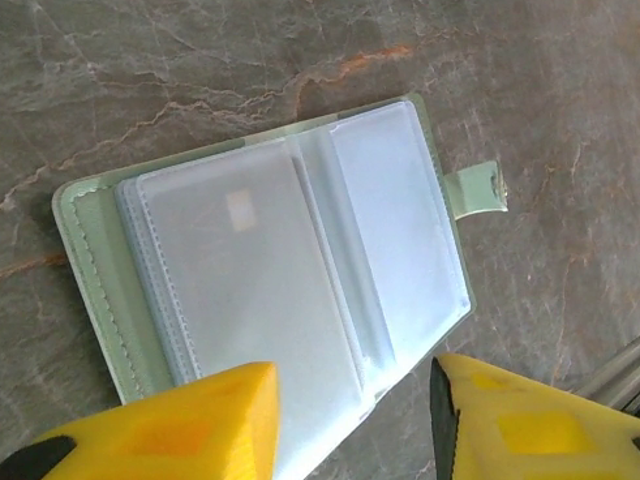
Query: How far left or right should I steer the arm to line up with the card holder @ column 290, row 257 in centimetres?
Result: left: 2.0
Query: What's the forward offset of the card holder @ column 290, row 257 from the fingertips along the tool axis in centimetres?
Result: 6.1
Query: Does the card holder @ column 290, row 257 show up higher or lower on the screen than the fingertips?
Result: higher
